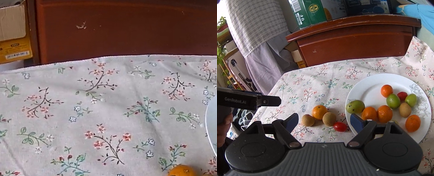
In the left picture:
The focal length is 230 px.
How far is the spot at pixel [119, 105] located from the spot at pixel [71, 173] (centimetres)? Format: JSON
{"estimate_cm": 11.7}
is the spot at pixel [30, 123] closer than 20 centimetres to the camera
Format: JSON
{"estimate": false}
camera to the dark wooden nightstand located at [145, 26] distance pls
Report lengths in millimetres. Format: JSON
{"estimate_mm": 358}
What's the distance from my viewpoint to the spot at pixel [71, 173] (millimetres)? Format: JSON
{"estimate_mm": 236}
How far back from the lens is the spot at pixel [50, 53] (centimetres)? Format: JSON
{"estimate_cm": 35.4}
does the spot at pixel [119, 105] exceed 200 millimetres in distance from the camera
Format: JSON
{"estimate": true}
